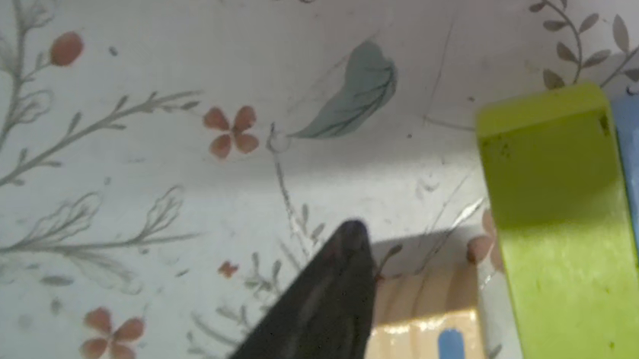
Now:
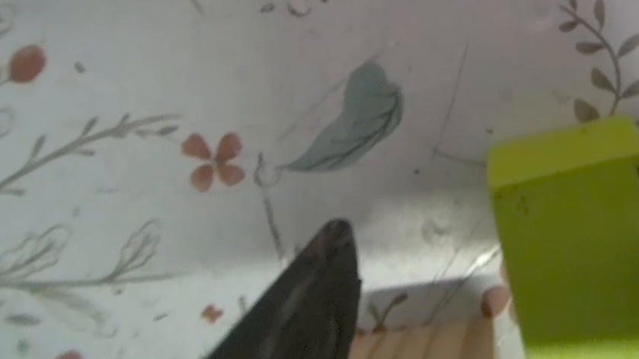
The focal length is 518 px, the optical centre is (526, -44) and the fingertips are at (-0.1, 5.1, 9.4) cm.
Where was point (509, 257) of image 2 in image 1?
[491, 201]
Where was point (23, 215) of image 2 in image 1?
[59, 184]
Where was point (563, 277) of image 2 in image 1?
[538, 218]
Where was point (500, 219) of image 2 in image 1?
[485, 176]
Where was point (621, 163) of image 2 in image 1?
[589, 125]
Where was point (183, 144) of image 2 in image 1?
[204, 117]
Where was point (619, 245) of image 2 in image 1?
[585, 189]
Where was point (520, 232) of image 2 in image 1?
[503, 183]
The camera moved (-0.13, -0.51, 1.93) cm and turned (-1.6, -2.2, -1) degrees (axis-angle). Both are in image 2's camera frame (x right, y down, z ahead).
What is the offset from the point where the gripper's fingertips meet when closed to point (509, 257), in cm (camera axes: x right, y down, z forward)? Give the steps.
In image 1: (491, 201)
Lens distortion: small
Without the rotation = (491, 201) rotated by (1.6, 2.2, 1) degrees = (507, 183)
Parallax in y = 183 - 257 = -74 px
Pixels from centre = 183 - (-44) = 227 px
Depth = (focal length * move down - pixels from centre * move ahead) / parallax = (518 * (-0.51) - 227 * 1.93) / (-74) = (-264.18 - 438.11) / (-74) = -702.29 / (-74) = 9.5 cm
Right of the camera ~ -0.3 cm
Down from the camera ~ 5.2 cm
From the fingertips = (right, down, depth) - fingertips = (-0.3, 5.2, 9.5) - (-0.1, 5.1, 9.4) = (-0.2, 0.1, 0.1) cm
Is that point where the fingertips would close? yes
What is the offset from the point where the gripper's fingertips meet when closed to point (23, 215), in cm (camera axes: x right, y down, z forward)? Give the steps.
In image 1: (59, 184)
Lens distortion: small
Without the rotation = (59, 184) rotated by (1.6, 2.2, 1) degrees = (95, 152)
Parallax in x = 95 - 23 = 72 px
Pixels from centre = 95 - 526 = -431 px
Depth = (focal length * move right - pixels from centre * move ahead) / parallax = (518 * (-0.13) - (-431) * 1.93) / 72 = (-67.34 - (-831.83)) / 72 = 764.49 / 72 = 10.6 cm
Right of the camera ~ -10.3 cm
Down from the camera ~ 5.0 cm
From the fingertips = (right, down, depth) - fingertips = (-10.3, 5.0, 10.6) - (-0.1, 5.1, 9.4) = (-10.2, -0.1, 1.2) cm
Is that point where the fingertips would close? no
